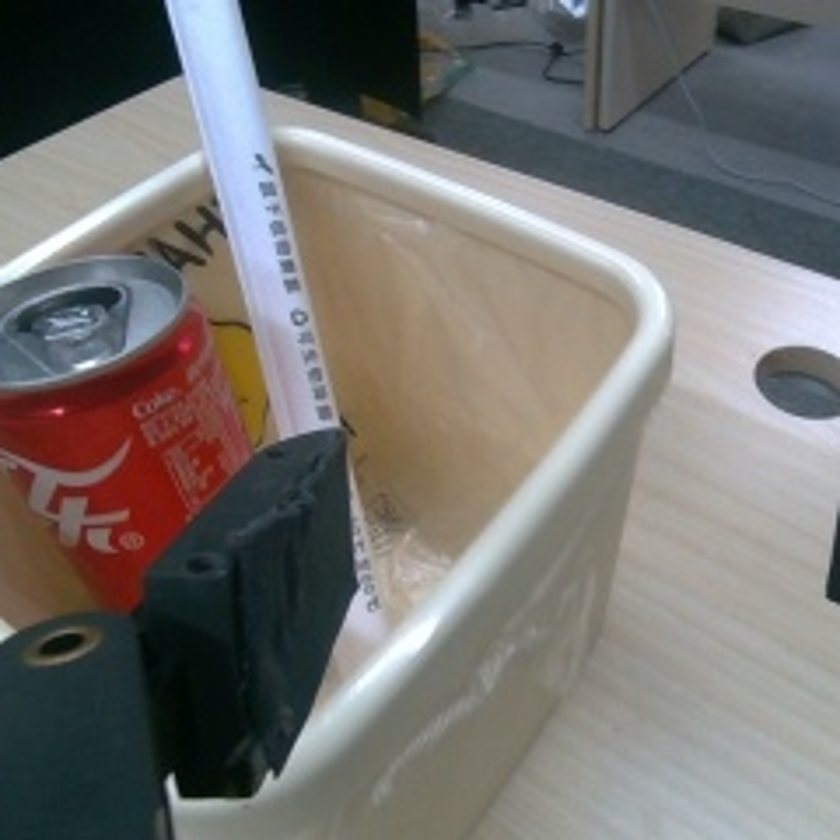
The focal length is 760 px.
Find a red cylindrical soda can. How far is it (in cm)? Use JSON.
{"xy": [99, 421], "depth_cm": 16.6}
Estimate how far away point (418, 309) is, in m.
0.251
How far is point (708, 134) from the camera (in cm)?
178.4
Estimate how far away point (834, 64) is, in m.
2.011
